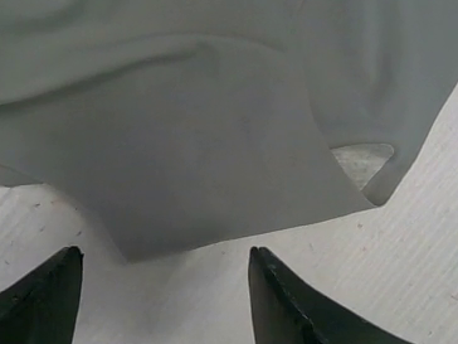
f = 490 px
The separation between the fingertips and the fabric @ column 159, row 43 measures 7 cm.
